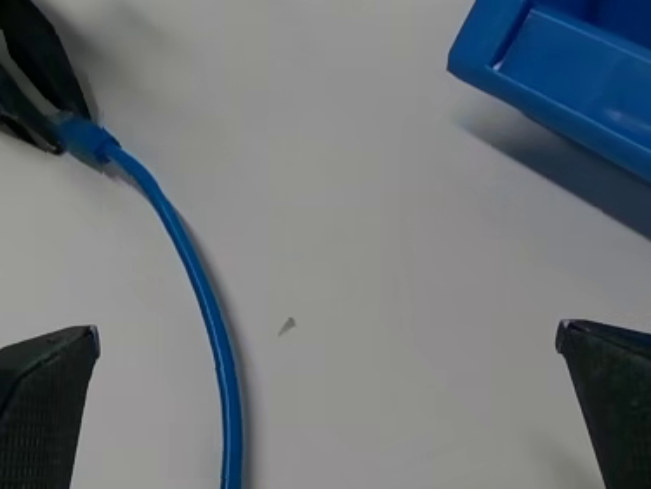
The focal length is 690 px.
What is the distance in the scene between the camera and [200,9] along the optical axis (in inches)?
11.54

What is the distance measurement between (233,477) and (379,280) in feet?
0.24

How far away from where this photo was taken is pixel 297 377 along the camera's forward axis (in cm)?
18.9

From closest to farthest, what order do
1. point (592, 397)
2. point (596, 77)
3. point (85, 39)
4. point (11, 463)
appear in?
point (11, 463) < point (592, 397) < point (596, 77) < point (85, 39)

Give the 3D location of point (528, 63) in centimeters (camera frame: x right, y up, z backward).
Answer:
(5.1, 4.6, -18.2)

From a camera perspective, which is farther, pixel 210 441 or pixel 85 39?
pixel 85 39

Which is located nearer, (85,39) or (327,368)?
(327,368)

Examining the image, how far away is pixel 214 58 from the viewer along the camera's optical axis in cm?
27.4

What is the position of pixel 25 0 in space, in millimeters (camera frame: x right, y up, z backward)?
(-113, 92, -254)

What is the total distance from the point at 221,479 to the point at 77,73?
0.599ft

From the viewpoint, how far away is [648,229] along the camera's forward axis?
210 mm

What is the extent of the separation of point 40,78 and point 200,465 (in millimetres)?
160

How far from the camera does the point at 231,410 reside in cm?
18.0

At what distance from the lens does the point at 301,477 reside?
17.2 centimetres

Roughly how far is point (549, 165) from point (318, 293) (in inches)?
3.37

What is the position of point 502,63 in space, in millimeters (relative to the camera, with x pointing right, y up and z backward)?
(46, 47, -185)

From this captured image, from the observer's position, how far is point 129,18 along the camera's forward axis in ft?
0.97

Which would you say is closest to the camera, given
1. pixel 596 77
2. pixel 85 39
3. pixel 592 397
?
pixel 592 397

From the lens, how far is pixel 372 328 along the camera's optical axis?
7.77 inches

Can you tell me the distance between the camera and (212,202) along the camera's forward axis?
0.750ft

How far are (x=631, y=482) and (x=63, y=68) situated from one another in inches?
9.09

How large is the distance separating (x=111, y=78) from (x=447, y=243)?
0.15m
